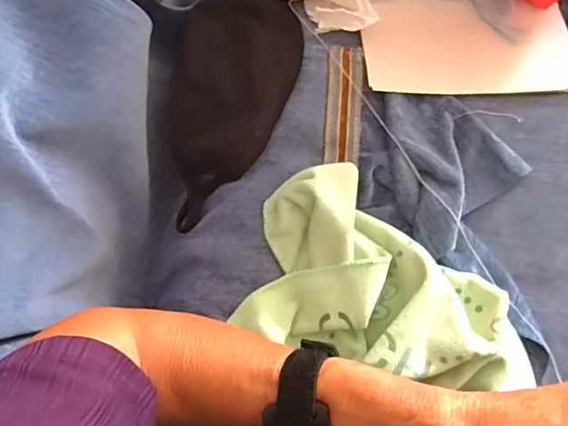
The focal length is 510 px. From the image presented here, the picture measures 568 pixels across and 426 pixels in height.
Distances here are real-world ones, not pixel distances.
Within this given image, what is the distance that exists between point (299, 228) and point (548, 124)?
0.734ft

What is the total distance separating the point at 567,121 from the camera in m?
0.42

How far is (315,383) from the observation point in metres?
0.27

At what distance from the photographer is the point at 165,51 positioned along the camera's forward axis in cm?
47.6

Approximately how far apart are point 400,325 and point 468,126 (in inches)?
6.90

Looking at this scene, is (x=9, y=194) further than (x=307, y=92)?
No

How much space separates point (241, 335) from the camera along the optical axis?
0.30 meters

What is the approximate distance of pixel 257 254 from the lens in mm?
404

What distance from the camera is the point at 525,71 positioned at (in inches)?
16.75

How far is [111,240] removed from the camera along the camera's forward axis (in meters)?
0.43

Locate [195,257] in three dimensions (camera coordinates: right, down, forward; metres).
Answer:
(-0.072, 0.035, 0.418)

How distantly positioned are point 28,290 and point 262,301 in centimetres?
16.3

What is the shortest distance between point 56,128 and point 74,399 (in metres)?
0.21

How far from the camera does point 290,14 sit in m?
0.44

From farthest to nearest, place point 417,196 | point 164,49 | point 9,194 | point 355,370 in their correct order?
1. point 164,49
2. point 417,196
3. point 9,194
4. point 355,370

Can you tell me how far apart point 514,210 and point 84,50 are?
353mm

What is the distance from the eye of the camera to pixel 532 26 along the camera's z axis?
1.445 feet

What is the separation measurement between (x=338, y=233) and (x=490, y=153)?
145 mm

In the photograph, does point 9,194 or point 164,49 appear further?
point 164,49

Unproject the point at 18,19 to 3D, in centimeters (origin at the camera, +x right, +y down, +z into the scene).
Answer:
(-18.8, -13.7, 35.6)

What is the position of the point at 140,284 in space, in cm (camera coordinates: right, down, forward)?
(-12.7, 6.3, 45.8)

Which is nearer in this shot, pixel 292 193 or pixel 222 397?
pixel 222 397

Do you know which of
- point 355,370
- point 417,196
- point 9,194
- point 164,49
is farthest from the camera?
point 164,49
